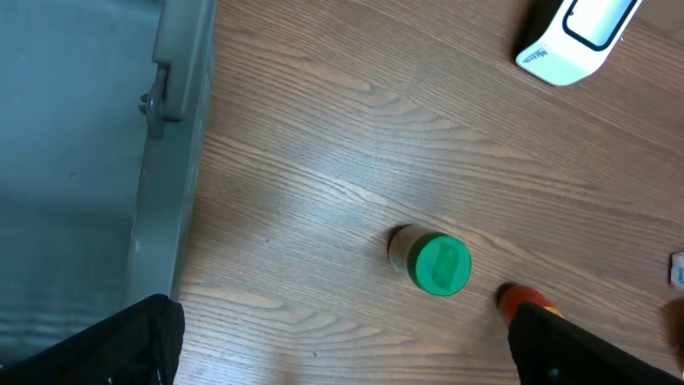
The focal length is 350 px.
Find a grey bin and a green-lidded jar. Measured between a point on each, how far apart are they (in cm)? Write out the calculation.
Grey bin: at (100, 159), depth ≈ 35.9 cm
Green-lidded jar: at (429, 255), depth ≈ 36.0 cm
Offset in the image plane ≈ 35.6 cm
Depth offset = 36.0 − 35.9 = 0.1 cm
Distance = √(offset in the image plane² + depth offset²) = √(35.6² + 0.1²) = 35.6 cm
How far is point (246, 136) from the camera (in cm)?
39.7
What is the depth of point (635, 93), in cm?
51.2
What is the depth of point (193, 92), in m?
0.126
